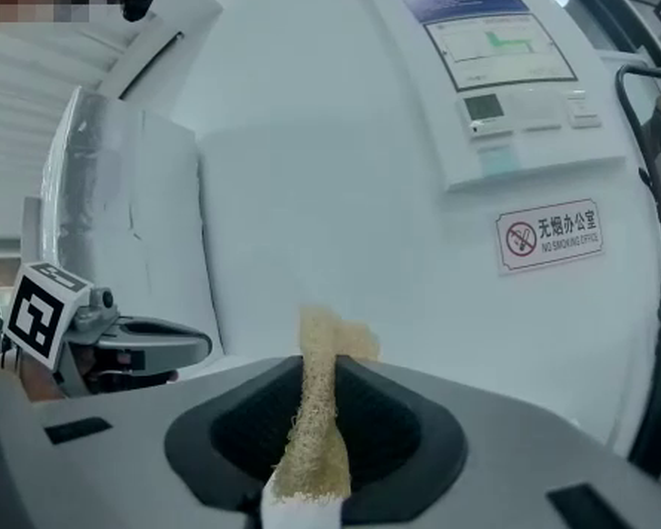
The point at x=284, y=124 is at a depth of 47.9 cm.
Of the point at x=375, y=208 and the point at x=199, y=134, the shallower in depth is the point at x=375, y=208.
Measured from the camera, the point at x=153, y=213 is 41.3 cm away.
